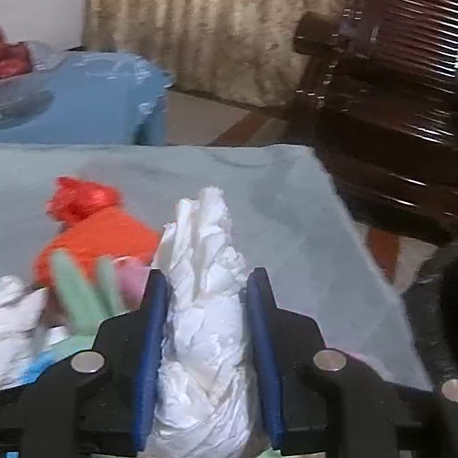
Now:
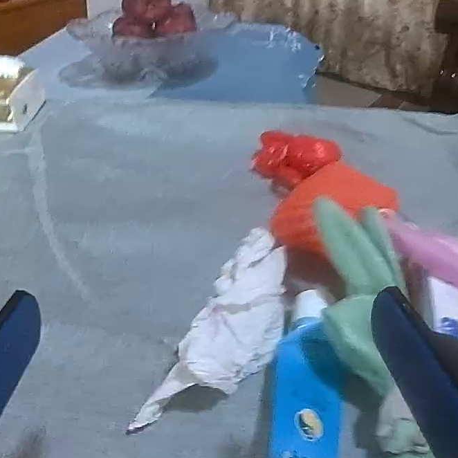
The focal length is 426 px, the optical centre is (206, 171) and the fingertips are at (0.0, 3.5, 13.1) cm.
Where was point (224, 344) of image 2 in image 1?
out of view
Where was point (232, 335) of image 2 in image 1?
out of view
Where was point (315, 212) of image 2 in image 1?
[51, 262]
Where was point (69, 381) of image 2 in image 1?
out of view
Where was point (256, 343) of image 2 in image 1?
[3, 370]
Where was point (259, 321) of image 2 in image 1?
[4, 353]
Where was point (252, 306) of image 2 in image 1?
out of view
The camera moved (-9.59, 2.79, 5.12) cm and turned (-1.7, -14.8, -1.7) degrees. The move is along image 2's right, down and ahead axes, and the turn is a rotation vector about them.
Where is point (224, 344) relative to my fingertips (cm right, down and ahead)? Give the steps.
Same point in image 1: out of view, so can't triangulate
Depth ~ 19.0 cm
Right of the camera ~ 0.9 cm
Down from the camera ~ 8.2 cm
Offset = (right, down, depth) - fingertips = (0.9, 8.2, 19.0) - (0.0, 3.5, 13.1) = (0.9, 4.7, 5.9) cm
Between the fingers? no
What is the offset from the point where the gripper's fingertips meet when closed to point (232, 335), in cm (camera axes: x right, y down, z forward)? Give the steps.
Same point in image 1: out of view, so can't triangulate
Depth ~ 19.6 cm
Right of the camera ~ 1.3 cm
Down from the camera ~ 8.0 cm
Offset = (right, down, depth) - fingertips = (1.3, 8.0, 19.6) - (0.0, 3.5, 13.1) = (1.3, 4.5, 6.5) cm
Between the fingers? no
